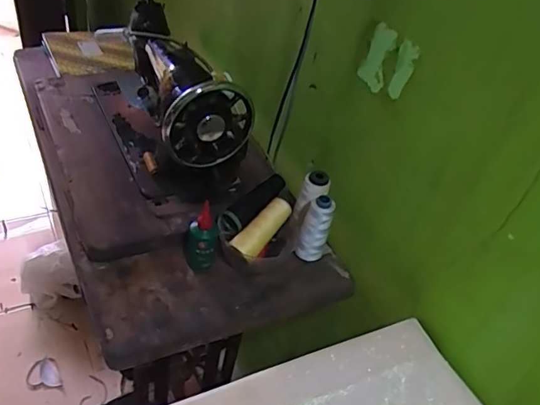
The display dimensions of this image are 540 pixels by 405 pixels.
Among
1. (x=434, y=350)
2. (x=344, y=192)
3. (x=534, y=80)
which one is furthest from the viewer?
(x=344, y=192)

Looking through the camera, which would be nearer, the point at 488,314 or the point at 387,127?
the point at 488,314

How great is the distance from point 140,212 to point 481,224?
48.8cm

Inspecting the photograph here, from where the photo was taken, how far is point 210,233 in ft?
2.307

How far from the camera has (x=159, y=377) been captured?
3.952ft

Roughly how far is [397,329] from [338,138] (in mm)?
327

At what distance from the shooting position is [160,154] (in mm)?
867

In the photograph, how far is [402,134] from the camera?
725 mm

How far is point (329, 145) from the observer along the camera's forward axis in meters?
0.883

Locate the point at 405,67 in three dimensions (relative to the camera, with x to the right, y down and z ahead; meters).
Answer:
(0.175, -0.176, 0.688)

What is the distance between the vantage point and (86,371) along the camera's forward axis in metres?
1.372

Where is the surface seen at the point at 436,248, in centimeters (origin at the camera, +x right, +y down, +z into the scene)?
(22.6, 6.4, 70.7)

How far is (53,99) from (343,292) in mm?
692

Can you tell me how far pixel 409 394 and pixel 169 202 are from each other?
1.498ft

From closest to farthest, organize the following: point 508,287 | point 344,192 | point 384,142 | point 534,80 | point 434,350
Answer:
point 534,80 < point 508,287 < point 434,350 < point 384,142 < point 344,192

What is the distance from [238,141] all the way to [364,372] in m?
0.379

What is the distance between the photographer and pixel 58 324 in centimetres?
146.8

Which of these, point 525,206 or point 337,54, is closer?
point 525,206

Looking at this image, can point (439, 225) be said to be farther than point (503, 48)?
Yes

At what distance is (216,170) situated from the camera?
85.1cm

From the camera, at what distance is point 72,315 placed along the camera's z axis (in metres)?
1.466

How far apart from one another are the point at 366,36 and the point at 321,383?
1.599ft

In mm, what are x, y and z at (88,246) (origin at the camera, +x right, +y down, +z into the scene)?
(-270, 65, 720)
